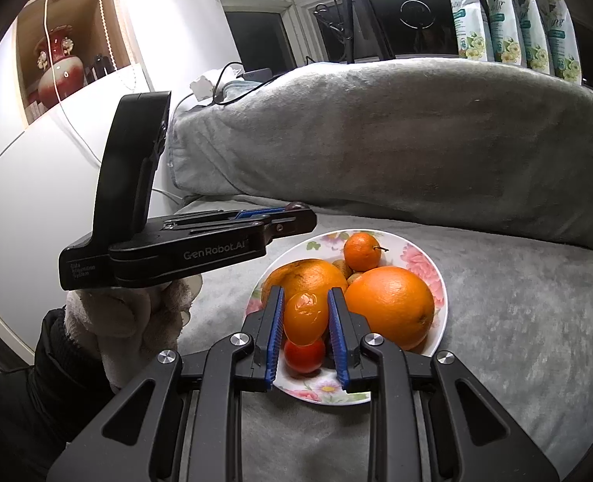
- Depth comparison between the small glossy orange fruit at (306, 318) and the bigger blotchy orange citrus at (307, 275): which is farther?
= bigger blotchy orange citrus
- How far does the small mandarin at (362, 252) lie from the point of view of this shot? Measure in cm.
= 21.2
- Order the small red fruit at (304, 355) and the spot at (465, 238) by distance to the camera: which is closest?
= small red fruit at (304, 355)
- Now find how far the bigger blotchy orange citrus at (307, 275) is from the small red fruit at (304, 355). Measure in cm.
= 6.0
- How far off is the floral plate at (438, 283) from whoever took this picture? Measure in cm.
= 17.5
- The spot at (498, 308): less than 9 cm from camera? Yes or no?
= no
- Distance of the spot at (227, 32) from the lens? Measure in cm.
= 49.6
